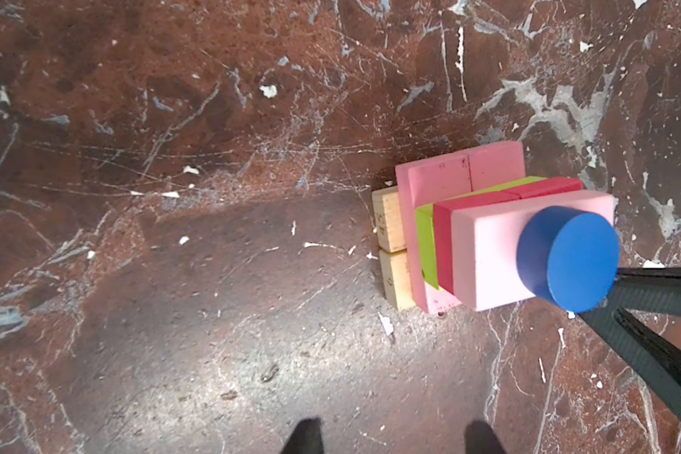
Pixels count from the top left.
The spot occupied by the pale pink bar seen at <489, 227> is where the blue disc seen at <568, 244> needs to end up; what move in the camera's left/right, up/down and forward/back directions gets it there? left by 0.023 m; up by 0.004 m; forward by 0.006 m
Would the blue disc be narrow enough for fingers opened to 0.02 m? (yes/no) no
